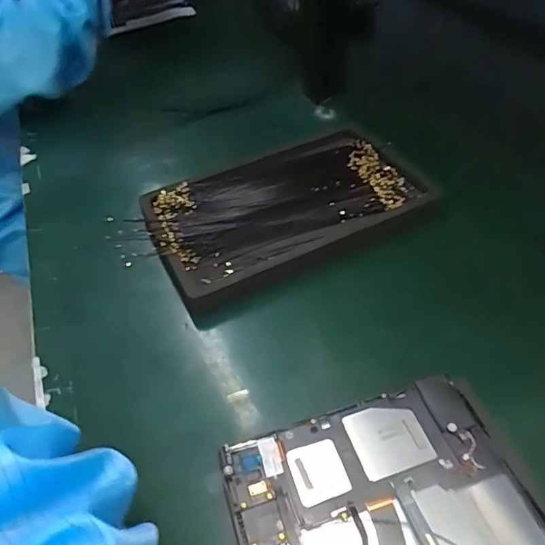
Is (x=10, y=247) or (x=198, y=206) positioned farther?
(x=10, y=247)

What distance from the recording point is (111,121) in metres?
0.742

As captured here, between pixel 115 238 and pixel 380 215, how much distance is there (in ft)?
0.769

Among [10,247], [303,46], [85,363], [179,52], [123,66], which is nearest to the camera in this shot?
[85,363]

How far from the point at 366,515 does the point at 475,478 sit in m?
0.063

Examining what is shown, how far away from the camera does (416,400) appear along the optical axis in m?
0.307

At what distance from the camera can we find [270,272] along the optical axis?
1.322 ft

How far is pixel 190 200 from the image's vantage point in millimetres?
478

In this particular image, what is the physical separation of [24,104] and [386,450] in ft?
2.100

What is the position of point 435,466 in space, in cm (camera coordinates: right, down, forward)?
(9.0, 10.8, 27.9)

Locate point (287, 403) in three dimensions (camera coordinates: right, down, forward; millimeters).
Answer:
(11, 91, 350)

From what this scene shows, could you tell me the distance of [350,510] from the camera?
268 millimetres

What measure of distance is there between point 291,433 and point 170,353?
0.418 ft

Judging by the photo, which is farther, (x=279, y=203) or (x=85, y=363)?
(x=279, y=203)

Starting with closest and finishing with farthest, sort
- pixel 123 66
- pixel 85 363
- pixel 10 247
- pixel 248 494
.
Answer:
pixel 248 494 < pixel 85 363 < pixel 123 66 < pixel 10 247

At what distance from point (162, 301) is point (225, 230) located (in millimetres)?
85

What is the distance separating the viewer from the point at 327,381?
1.167 ft

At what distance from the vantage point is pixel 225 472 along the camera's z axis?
28.6 cm

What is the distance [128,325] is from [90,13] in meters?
0.442

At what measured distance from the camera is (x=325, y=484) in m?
0.280

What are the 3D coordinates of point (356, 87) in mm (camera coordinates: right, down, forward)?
(106, -233, 634)

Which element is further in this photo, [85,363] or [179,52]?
[179,52]

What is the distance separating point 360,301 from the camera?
1.292 feet
